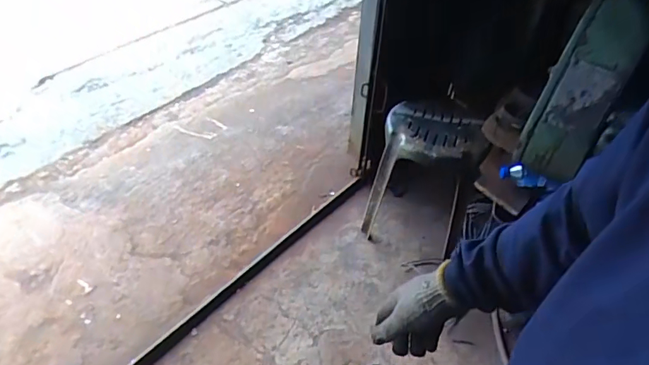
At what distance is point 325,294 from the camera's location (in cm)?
142.3

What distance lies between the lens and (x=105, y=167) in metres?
2.06

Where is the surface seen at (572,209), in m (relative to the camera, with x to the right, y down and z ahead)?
(0.224, 0.024, 0.419)

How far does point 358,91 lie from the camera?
1.53 m

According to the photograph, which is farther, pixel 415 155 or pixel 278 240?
pixel 278 240

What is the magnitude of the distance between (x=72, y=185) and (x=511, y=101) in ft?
5.70

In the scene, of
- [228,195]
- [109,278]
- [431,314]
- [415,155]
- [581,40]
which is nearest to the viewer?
[431,314]

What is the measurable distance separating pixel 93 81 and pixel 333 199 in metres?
1.60

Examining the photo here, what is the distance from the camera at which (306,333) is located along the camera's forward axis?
52.80 inches

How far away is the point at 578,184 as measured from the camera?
40.5 cm

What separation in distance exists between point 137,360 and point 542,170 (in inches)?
45.12

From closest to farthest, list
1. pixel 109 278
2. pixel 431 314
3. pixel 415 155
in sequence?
pixel 431 314 → pixel 415 155 → pixel 109 278

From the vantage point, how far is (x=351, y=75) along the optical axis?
7.708ft

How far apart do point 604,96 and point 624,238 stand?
84.5 centimetres

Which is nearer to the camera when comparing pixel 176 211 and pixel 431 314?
pixel 431 314

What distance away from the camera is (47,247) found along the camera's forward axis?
1664mm

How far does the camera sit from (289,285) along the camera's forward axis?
56.67 inches

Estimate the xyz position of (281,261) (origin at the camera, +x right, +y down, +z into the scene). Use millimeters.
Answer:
(-138, 254, 1496)

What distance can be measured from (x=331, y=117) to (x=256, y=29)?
0.88 meters

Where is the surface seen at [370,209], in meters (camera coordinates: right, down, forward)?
(0.155, 0.093, 1.570)

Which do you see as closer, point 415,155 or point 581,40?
point 581,40

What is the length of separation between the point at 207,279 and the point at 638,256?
1362 mm

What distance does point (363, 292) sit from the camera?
144.6 centimetres
